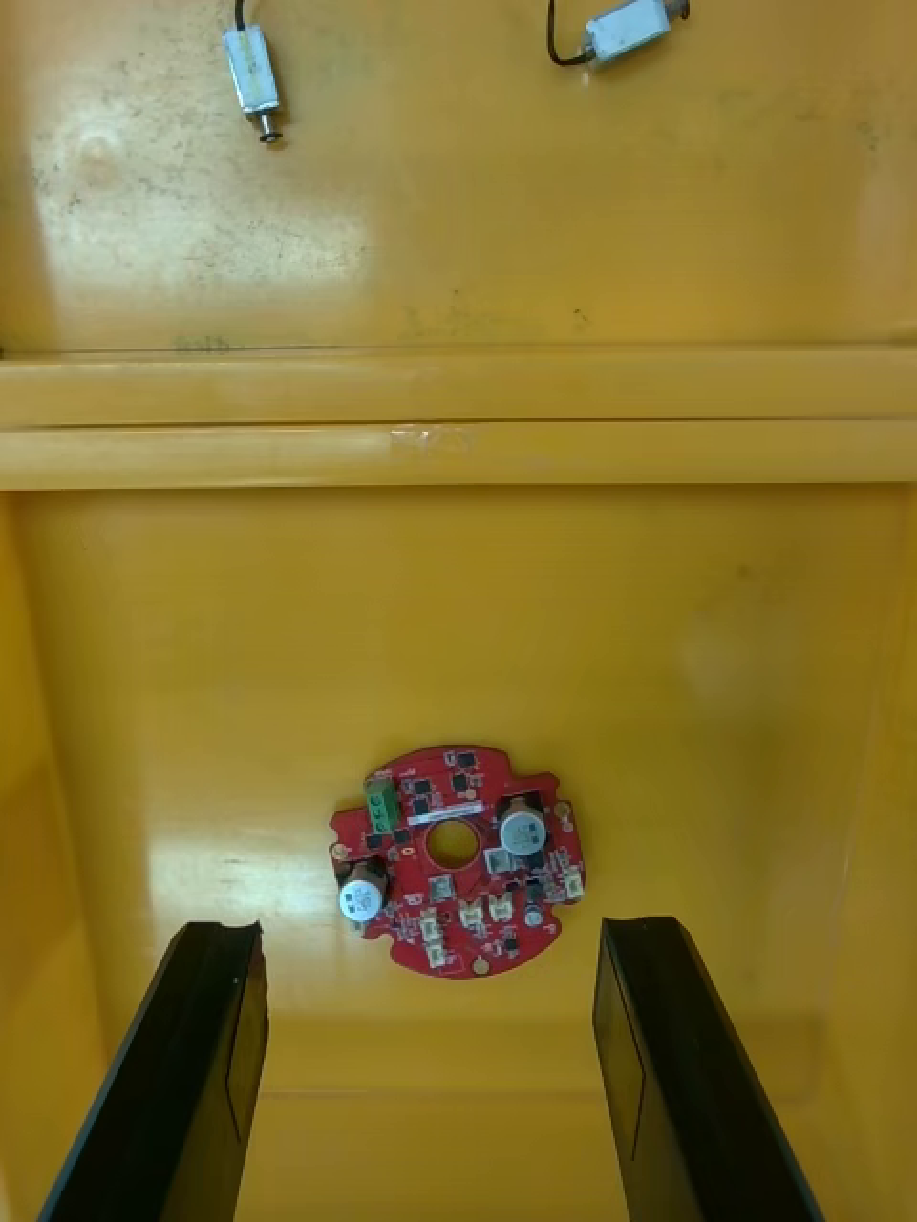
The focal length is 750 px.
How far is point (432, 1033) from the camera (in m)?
0.311
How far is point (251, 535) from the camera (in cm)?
25.4
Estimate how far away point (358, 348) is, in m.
0.238
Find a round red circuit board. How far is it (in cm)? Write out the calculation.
Pixel: (455, 858)
Opposite edges: (341, 888), (578, 835)
Size in the image = √((578 - 341)² + (888 - 835)²) = 243 px
Real size ≈ 8.7 cm
Depth = focal length · real size / size in the image = 750 · 8.7 / 243 = 26.9 cm
